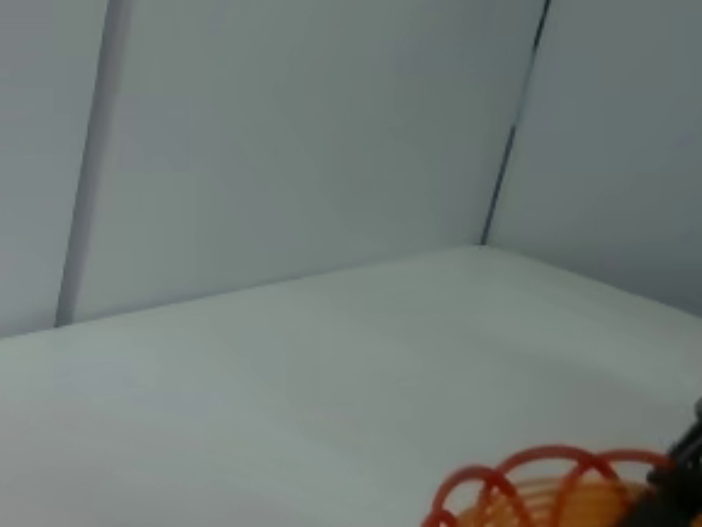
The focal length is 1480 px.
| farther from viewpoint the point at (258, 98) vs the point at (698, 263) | the point at (698, 263) |
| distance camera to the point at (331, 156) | 76 cm |
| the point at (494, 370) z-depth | 71 cm |
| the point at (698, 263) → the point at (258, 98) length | 34 cm |
